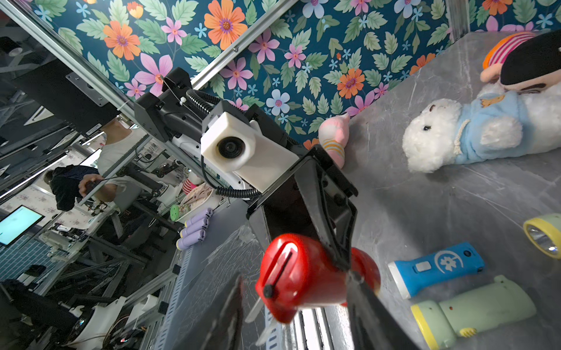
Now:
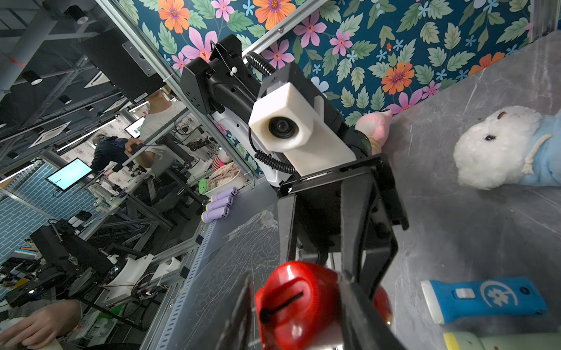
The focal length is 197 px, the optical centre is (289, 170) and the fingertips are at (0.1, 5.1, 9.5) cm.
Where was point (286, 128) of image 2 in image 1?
[234, 147]
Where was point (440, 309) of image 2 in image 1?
[405, 285]
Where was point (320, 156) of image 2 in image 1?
[270, 166]
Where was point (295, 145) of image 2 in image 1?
[245, 159]
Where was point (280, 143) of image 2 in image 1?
[232, 163]
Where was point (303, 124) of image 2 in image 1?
[248, 139]
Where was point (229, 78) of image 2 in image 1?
[179, 107]
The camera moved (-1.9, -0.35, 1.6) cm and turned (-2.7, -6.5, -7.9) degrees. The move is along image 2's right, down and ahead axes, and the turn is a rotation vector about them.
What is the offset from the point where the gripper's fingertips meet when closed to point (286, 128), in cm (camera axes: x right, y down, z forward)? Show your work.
Match in image 1: (234, 147)
Lens distortion: small
Without the rotation = (234, 147) rotated by (2.7, 6.5, 7.9) degrees = (261, 132)
Shift in x = 261 - 286 = -25 px
Pixels from centre = 261 - 289 = -28 px
Depth = (focal length * move right - pixels from centre * move ahead) / shift = (197 * (-1.9) - (-28) * 1.6) / (-25) = (-374.3 - (-44.8)) / (-25) = -329.5 / (-25) = 13.2 cm
Right of the camera = (x - centre x) * depth / focal length = (286 - 289) * 13.2 / 197 = -0.2 cm
Down from the camera = (y - centre y) * depth / focal length = (128 - 170) * 13.2 / 197 = -2.8 cm
From the fingertips = (right, down, depth) - fingertips = (-0.2, -2.8, 13.2) - (0.1, 5.1, 9.5) = (-0.3, -7.9, 3.7) cm
Between the fingers? no
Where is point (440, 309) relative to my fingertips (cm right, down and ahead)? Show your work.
Match in image 1: (405, 285)
Lens distortion: small
Without the rotation = (405, 285) rotated by (2.7, 6.5, 7.9) degrees = (416, 297)
Shift in x = 416 - 440 = -24 px
Pixels from centre = 416 - 289 = 127 px
Depth = (focal length * move right - pixels from centre * move ahead) / shift = (197 * (-1.9) - 127 * 1.6) / (-24) = (-374.3 - 203.2) / (-24) = -577.5 / (-24) = 24.1 cm
Right of the camera: about 18.5 cm
Down from the camera: about 16.0 cm
From the fingertips = (right, down, depth) - fingertips = (18.5, 16.0, 24.1) - (0.1, 5.1, 9.5) = (18.4, 10.9, 14.6) cm
Between the fingers? no
